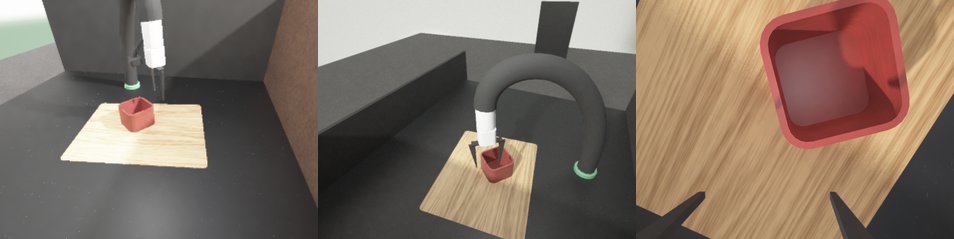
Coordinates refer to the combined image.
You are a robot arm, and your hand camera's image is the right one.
Tell me the distance between the camera and the bin at (836, 71). (in cm)
25.2 centimetres
Give me the direct distance from the bin at (836, 71) to the surface at (651, 20). (in cm)
23.5 centimetres
Judging from the image, how far is the surface at (911, 78) from the surface at (825, 55)? (in cm)
11.6 centimetres
Please estimate how far the surface at (899, 105) lies from the surface at (704, 17). (in cm)
24.4 centimetres
For the log: distance between the surface at (919, 61) and the surface at (792, 38)? (in cm)
16.8 centimetres
I want to know how far the surface at (792, 38) is from the camera. (in cm)
22.3 centimetres
What's the z-distance of the surface at (704, 17) from the camera? (in cm)
24.2 centimetres
If I'm looking through this camera, how far away is the surface at (651, 20)? (in cm)
24.1 centimetres
